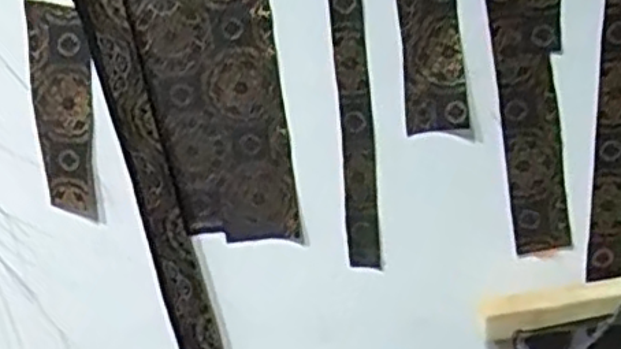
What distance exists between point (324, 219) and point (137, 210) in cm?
15.6

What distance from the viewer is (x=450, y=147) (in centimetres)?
65.6

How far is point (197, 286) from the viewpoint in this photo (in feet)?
2.273

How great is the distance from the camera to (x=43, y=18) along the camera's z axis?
0.622 m

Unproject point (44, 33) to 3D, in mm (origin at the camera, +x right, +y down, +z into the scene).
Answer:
(-206, -109, 627)

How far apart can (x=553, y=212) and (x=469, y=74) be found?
0.139m

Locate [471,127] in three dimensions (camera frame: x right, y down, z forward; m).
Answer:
(0.127, -0.037, 0.644)

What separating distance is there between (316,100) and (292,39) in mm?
54

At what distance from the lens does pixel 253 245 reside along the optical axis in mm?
688

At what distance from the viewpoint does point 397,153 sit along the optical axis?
2.162ft

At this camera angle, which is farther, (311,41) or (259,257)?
(259,257)

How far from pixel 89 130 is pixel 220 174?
11.2 centimetres

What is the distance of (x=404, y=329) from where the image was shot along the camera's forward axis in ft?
2.217

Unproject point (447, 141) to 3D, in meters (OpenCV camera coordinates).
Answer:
(0.110, -0.026, 0.652)

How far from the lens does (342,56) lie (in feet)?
2.079

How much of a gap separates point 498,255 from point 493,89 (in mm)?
137

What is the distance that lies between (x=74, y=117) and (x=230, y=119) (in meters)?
0.127

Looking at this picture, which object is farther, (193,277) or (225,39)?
(193,277)

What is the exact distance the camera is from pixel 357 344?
68.4 centimetres

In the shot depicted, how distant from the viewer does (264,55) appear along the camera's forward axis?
0.632 metres
